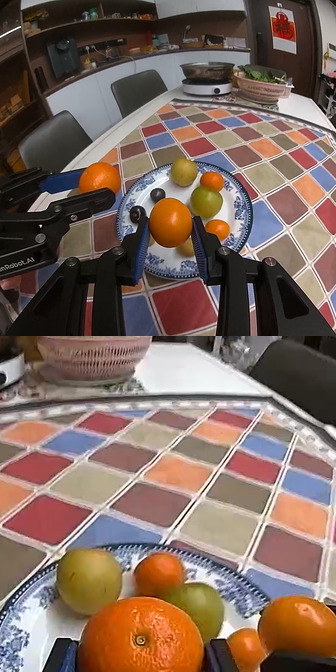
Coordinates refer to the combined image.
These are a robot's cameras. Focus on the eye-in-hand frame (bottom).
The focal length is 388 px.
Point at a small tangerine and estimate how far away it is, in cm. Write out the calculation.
Position in the image: (159, 574)
Edge pixels: (133, 575), (186, 575)
Size in pixels = 186 - 133 = 53 px
Real size ~ 3.9 cm
Distance = focal length * real size / size in pixels = 388 * 3.9 / 53 = 28.6 cm
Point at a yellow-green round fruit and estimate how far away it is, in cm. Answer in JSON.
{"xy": [89, 581], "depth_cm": 25.7}
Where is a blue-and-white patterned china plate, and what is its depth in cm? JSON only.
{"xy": [12, 659], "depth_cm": 24.0}
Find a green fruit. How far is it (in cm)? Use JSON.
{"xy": [198, 606], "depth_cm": 24.4}
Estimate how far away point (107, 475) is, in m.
0.437
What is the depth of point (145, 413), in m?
0.592
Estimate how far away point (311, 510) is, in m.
0.420
